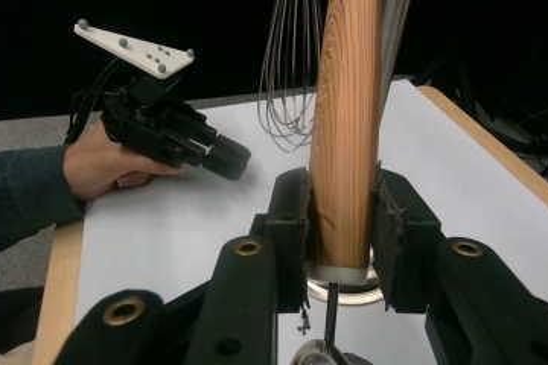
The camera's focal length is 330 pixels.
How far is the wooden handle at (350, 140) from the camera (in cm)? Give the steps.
Physical size ≈ 2.1 cm
Endpoints: (313, 138), (377, 143)
Apparent size = √((377 − 313)² + (143 − 138)²) = 64 px
Distance = focal length × physical size ÷ apparent size = 330 × 2.1 ÷ 64 = 10.8 cm
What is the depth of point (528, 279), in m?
0.318
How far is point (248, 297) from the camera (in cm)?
5.8
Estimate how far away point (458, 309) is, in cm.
6.1
